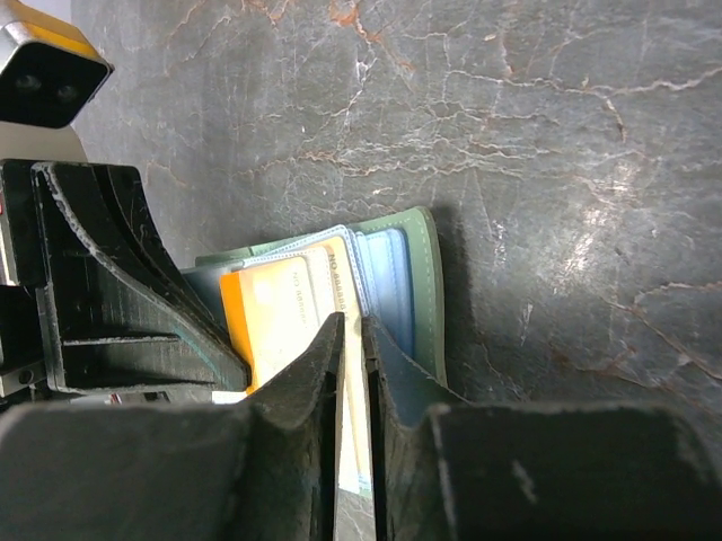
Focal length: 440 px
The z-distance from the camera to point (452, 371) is 13.7 cm.
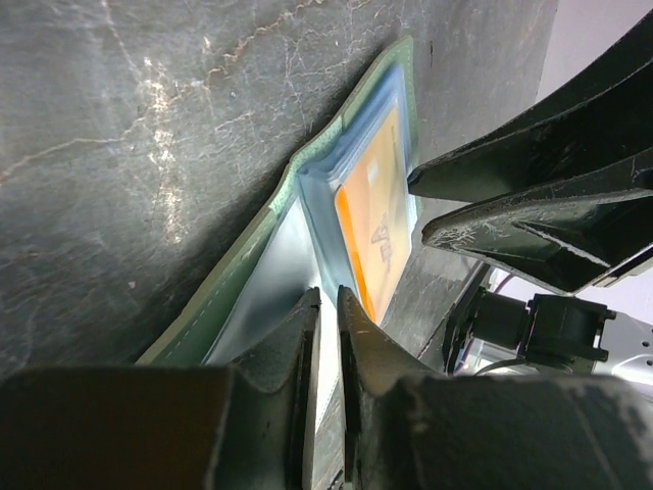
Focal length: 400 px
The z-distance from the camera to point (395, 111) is 15.7 cm.
